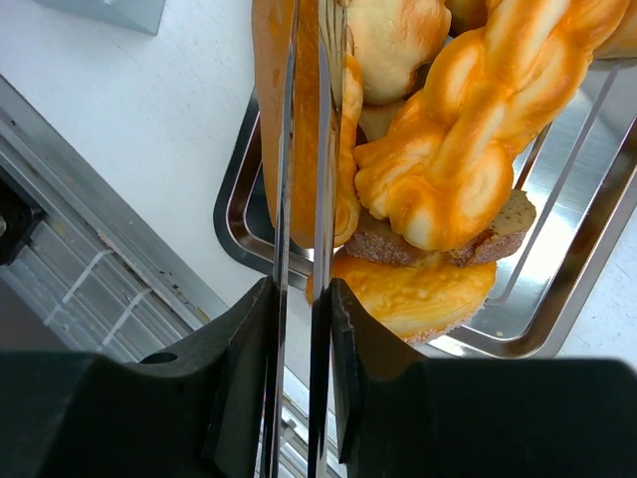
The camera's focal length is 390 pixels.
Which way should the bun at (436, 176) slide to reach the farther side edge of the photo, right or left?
left
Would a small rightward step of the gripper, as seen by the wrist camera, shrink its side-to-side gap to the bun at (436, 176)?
yes
